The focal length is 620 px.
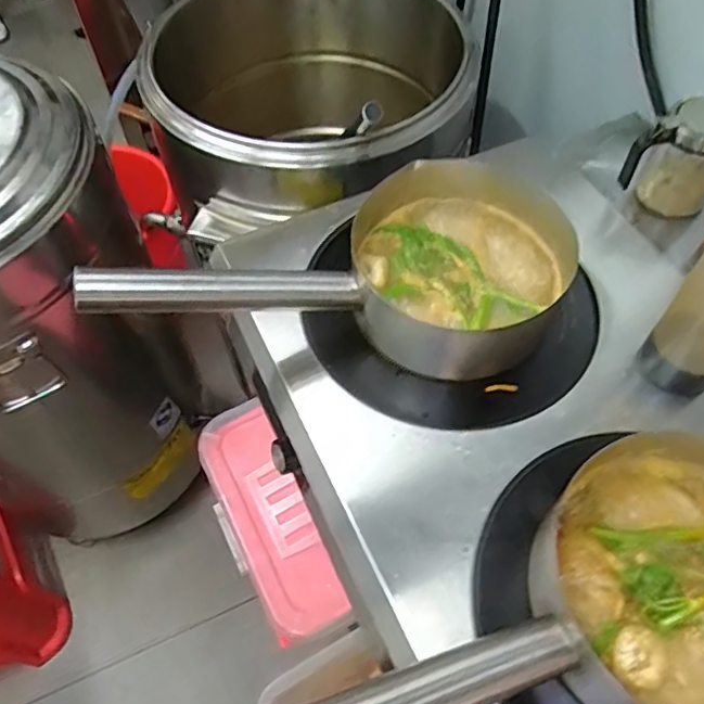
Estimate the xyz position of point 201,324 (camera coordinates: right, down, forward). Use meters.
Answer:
(-0.324, -0.058, 1.330)

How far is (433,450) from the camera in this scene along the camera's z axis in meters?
0.708

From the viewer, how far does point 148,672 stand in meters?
1.157

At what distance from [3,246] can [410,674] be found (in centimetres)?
55.8

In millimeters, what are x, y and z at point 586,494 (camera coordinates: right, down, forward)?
(182, 110, 481)

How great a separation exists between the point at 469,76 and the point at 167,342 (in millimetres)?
700

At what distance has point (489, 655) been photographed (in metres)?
0.377

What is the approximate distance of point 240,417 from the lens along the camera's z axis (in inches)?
33.78

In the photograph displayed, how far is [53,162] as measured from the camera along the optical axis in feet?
2.224

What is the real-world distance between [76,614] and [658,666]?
1140 millimetres

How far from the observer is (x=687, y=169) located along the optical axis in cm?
66.3

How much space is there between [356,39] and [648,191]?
0.540 meters

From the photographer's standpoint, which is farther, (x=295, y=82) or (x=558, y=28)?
(x=295, y=82)

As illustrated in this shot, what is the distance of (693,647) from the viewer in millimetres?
416

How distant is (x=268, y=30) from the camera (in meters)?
0.960

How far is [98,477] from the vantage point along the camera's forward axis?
103.6 centimetres

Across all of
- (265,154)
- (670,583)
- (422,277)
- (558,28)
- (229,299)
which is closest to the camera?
(670,583)

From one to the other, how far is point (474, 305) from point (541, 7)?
576 millimetres

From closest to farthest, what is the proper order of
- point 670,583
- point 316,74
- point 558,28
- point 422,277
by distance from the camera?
point 670,583
point 422,277
point 558,28
point 316,74

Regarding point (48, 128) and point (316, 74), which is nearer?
point (48, 128)

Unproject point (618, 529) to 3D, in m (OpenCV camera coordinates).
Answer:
(0.198, 0.132, 0.459)

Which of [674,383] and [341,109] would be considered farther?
[341,109]

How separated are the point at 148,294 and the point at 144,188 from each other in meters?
1.136
